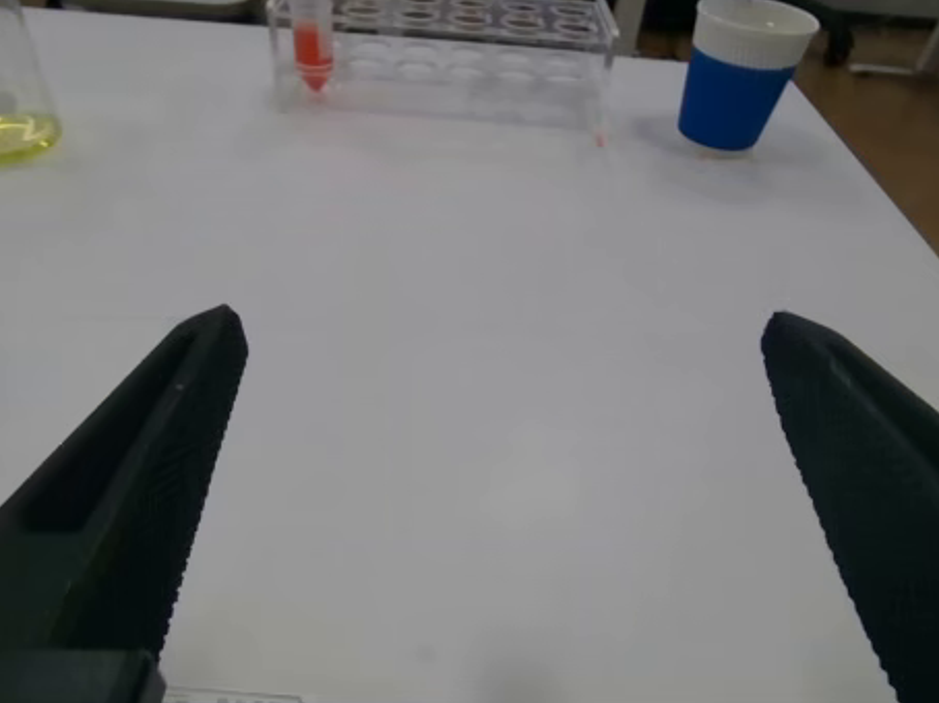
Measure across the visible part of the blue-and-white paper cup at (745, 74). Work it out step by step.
Actual size ≈ 6.2 cm
Edges: (690, 65), (786, 81)
Size in the image = √((786 - 690)² + (81 - 65)²) = 97 px
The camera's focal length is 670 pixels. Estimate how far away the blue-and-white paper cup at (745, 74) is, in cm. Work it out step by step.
Depth = focal length × actual size / size in the image = 670 × 6.2 / 97 = 42.8 cm
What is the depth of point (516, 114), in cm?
50.8
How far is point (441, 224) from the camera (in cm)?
40.1
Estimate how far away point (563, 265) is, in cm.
38.0
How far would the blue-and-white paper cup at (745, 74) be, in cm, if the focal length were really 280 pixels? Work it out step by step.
Depth = focal length × actual size / size in the image = 280 × 6.2 / 97 = 17.9 cm
